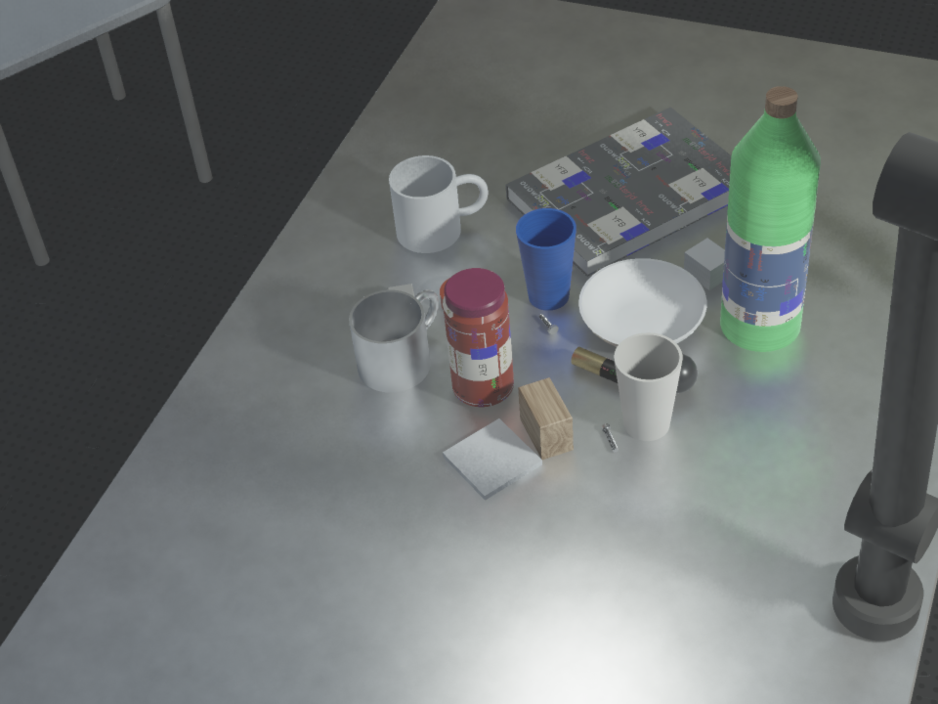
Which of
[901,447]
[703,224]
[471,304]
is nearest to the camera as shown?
[901,447]

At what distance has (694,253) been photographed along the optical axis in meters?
1.75

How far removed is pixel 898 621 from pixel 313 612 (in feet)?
1.79

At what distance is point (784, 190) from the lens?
4.969 ft

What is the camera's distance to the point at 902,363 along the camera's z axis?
1140 mm

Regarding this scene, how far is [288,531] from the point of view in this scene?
61.29 inches

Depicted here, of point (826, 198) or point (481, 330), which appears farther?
point (826, 198)

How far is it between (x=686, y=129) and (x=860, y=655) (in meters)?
0.75

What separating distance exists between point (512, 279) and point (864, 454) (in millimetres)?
452

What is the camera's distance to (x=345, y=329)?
1.75m

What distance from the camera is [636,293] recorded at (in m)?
1.75

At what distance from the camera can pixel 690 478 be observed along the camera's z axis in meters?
1.57

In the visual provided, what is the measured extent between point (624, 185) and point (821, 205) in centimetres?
23.4

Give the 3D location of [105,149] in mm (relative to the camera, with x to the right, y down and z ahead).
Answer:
(-782, -436, 3324)

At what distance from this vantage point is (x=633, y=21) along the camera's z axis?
6.960ft

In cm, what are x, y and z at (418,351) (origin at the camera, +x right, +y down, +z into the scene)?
(-5.4, -0.1, 165.3)

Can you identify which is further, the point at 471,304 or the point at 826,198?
the point at 826,198
